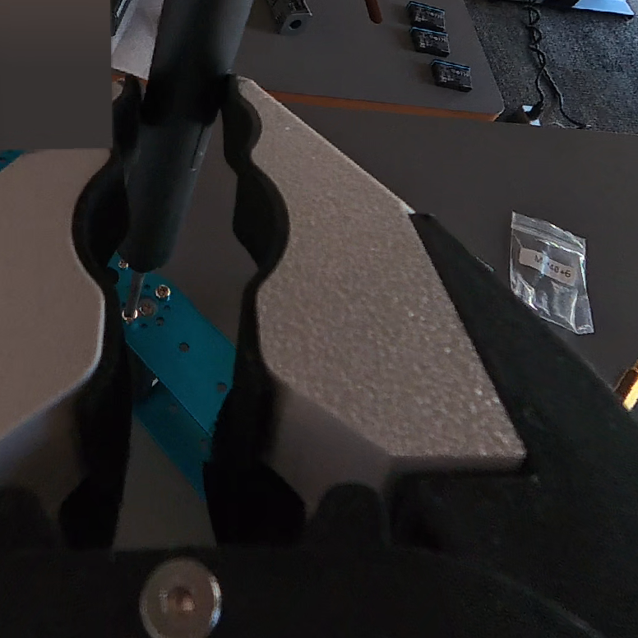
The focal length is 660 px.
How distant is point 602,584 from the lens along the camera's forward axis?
2.67 inches

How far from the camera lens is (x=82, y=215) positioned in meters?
0.090

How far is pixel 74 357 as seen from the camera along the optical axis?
2.91 inches

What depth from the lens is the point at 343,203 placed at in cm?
9.8

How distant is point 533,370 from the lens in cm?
8.2

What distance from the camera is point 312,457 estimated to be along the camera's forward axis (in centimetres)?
7.7

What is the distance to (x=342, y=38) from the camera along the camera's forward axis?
896 millimetres

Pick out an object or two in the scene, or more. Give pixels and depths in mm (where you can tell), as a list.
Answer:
- blue perforated metal plate (176, 368): 215 mm
- small silver screw (131, 316)
- brass standoff (631, 381)
